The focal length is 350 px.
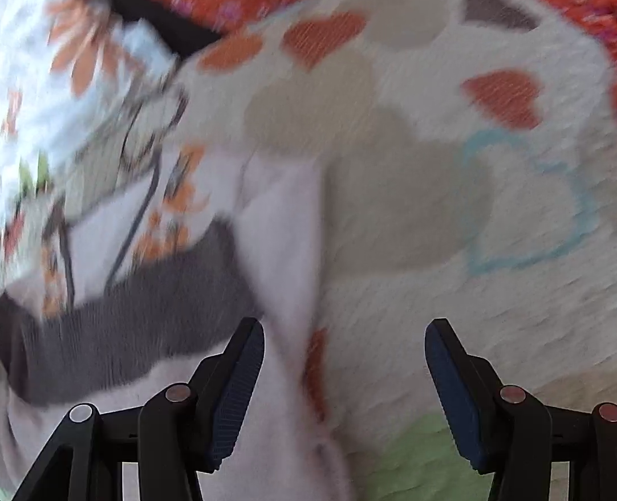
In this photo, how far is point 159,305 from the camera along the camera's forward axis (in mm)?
209

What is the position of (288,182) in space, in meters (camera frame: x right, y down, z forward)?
(-0.013, -0.042, 0.216)

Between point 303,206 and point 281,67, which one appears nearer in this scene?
point 303,206

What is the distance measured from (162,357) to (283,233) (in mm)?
105

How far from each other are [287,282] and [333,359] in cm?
4.9

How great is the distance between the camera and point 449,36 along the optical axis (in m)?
0.23

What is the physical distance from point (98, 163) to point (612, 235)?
49.8cm

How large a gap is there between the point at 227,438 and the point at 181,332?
12.8cm

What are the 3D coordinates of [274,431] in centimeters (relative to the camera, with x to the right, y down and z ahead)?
(-1.9, 9.4, 16.4)

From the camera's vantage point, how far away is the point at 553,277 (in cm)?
15.1

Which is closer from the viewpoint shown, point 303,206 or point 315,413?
point 315,413

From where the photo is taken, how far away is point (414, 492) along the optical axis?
13.4 cm

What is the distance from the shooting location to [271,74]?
0.29 metres

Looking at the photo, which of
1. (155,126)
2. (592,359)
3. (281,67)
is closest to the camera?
(592,359)

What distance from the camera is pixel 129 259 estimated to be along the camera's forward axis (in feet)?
0.84

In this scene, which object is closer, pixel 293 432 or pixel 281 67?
pixel 293 432

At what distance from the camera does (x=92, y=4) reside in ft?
0.99

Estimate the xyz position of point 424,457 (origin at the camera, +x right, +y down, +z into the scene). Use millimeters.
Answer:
(53, 100, 140)

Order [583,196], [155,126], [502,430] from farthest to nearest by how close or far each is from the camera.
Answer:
[155,126] > [583,196] > [502,430]

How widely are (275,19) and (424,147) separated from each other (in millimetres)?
280

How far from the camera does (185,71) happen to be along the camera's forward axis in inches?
14.49

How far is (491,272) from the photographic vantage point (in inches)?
6.58

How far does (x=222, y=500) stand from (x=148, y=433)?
0.431ft
